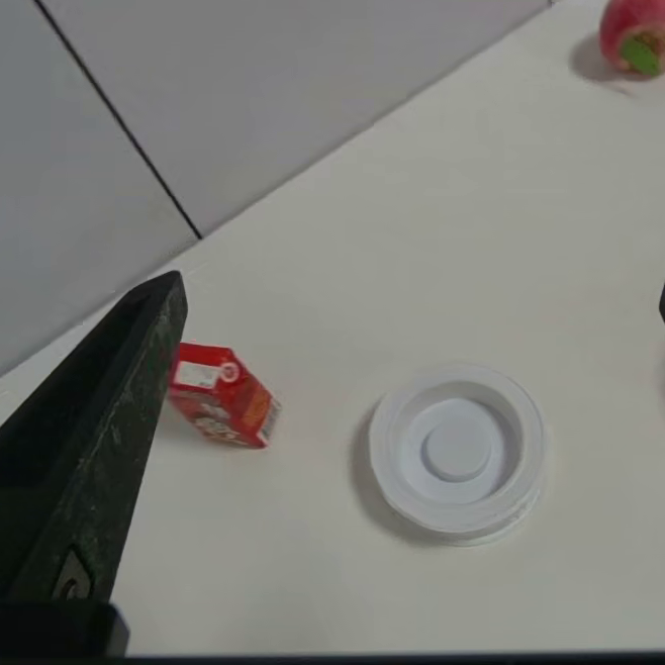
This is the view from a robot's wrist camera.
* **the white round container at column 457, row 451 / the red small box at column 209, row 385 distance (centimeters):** 15
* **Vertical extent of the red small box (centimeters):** 9
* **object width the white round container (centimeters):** 10
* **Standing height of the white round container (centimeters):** 3
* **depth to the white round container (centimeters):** 39
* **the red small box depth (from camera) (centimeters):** 38
